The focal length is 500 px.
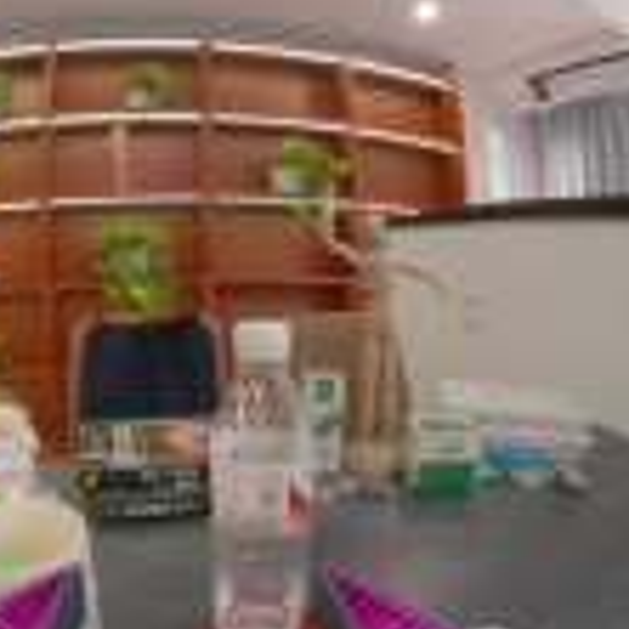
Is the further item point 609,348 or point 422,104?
point 422,104

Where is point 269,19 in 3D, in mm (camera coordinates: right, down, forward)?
(-143, -1614, 2351)

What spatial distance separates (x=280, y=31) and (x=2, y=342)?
2.29 metres

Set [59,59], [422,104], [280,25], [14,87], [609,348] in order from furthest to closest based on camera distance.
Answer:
[422,104]
[280,25]
[59,59]
[14,87]
[609,348]

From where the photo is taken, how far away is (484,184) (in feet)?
9.63

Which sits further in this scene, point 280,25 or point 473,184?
point 473,184

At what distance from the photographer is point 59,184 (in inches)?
87.02

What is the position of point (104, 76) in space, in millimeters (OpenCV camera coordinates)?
(-1015, -1304, 2243)

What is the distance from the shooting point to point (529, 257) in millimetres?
1039

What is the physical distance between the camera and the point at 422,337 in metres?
1.45

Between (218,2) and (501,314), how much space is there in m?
2.04

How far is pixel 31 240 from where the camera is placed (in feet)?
7.27

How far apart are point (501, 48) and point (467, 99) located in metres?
0.46

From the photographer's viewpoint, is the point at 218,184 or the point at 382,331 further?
the point at 218,184

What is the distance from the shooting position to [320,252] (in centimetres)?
276.0

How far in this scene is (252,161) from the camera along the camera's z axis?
257.0 cm

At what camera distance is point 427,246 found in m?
1.41

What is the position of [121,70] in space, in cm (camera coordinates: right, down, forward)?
(-93.1, -133.8, 227.4)

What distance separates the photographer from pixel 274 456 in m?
0.26

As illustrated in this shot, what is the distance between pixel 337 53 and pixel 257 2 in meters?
0.57

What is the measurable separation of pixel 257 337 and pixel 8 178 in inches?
97.92

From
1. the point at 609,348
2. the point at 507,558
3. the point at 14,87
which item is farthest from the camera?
the point at 14,87

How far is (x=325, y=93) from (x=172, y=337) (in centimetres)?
216.1
